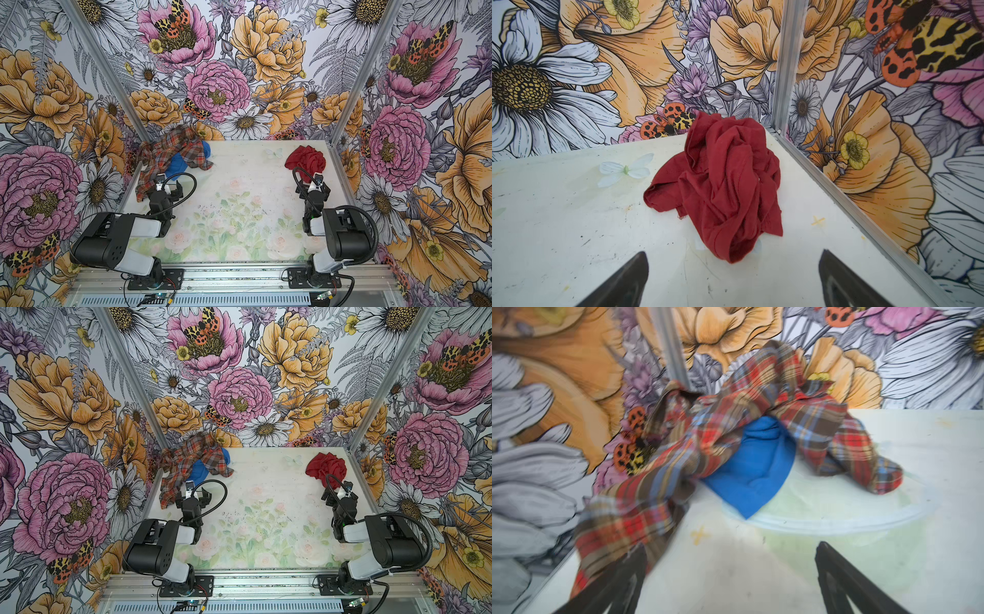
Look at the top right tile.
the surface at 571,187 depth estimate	30.4 cm
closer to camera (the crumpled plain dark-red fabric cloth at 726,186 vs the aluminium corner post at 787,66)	the crumpled plain dark-red fabric cloth
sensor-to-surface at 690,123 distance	47.1 cm
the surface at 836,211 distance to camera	25.4 cm
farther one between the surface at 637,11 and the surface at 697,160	the surface at 637,11
